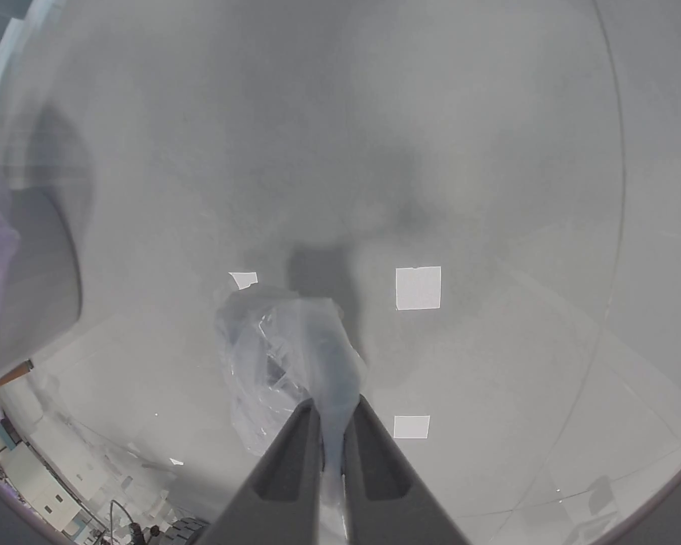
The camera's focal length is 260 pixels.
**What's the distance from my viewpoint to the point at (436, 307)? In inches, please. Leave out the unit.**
6.2

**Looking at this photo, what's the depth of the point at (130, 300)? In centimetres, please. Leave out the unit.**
20.8

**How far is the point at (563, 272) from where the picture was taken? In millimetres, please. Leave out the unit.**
135

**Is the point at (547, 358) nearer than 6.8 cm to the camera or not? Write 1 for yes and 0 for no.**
0

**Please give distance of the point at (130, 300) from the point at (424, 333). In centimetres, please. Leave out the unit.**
26.2

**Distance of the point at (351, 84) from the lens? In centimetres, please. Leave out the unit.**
12.6

